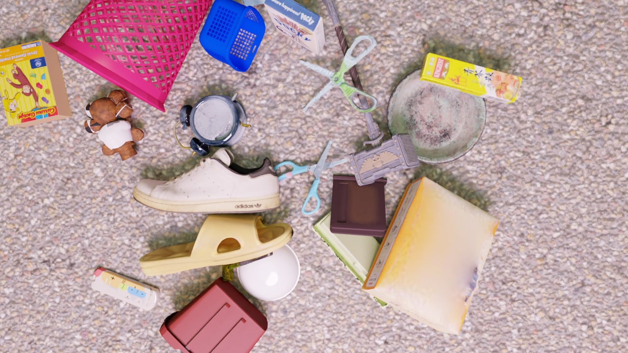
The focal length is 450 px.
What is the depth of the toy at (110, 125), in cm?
75.7
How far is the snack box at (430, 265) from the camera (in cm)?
69.2
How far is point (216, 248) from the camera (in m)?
0.698
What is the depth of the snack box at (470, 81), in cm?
69.7
